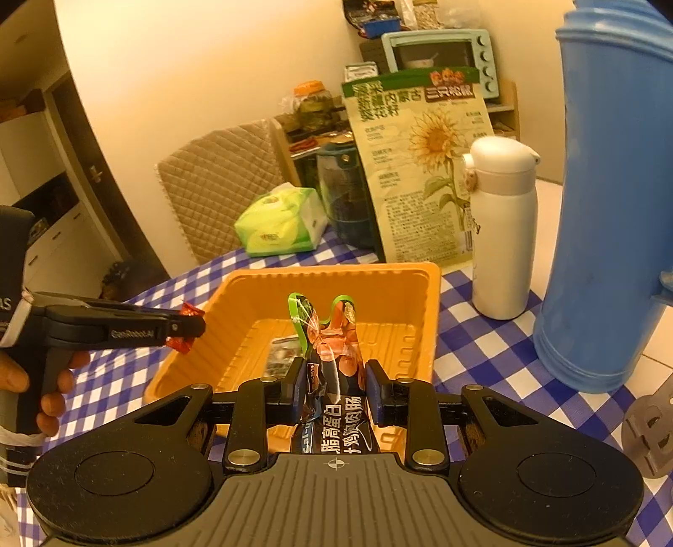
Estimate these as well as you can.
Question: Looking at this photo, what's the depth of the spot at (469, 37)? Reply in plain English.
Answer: The z-distance from the camera to the spot at (469, 37) is 78.2 cm.

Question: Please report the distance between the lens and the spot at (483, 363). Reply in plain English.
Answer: The camera is separated from the spot at (483, 363) by 27.9 cm.

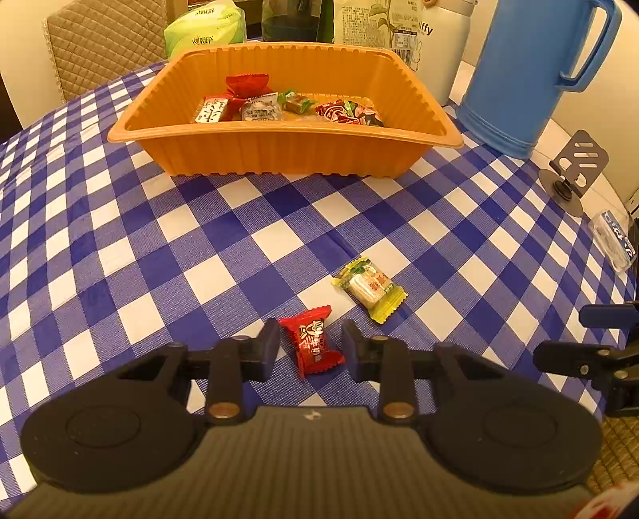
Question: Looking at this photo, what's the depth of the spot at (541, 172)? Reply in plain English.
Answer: The z-distance from the camera to the spot at (541, 172) is 30.9 cm.

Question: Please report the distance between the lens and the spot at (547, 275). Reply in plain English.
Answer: The camera is separated from the spot at (547, 275) by 21.2 cm.

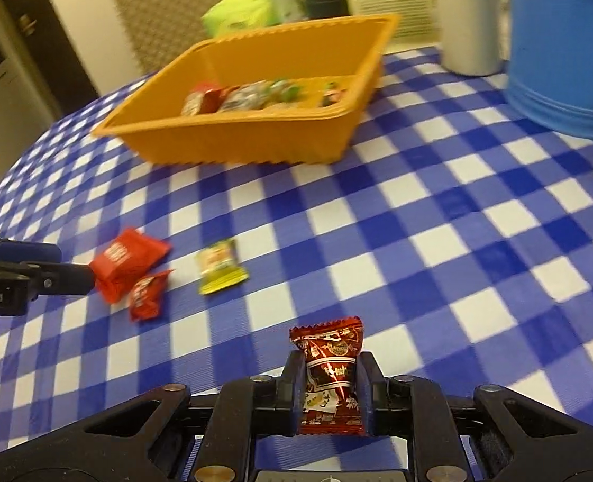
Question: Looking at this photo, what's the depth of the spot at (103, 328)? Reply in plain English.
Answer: The z-distance from the camera to the spot at (103, 328) is 26.3 cm.

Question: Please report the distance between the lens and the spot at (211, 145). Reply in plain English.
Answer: The camera is separated from the spot at (211, 145) by 33.1 cm.

